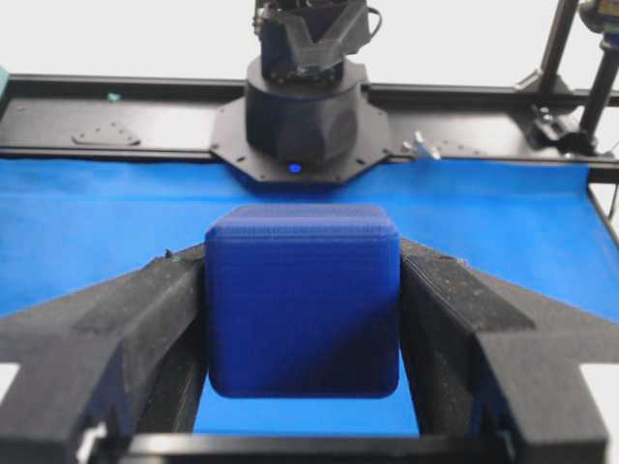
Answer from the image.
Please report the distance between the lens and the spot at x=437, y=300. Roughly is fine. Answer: Roughly 4 in from the viewpoint.
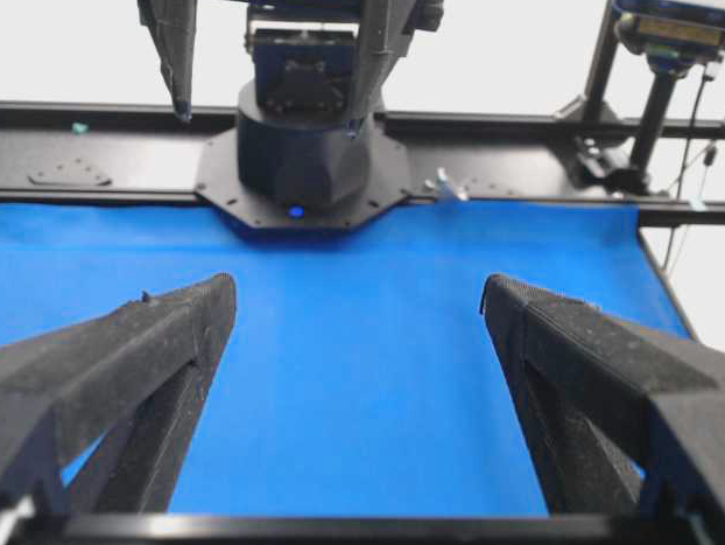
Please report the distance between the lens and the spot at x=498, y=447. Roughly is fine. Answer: Roughly 19 in from the viewpoint.
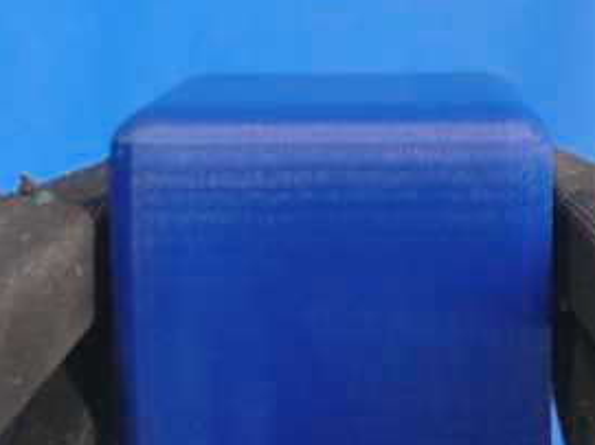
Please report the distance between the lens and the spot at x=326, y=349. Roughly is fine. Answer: Roughly 5 in from the viewpoint.
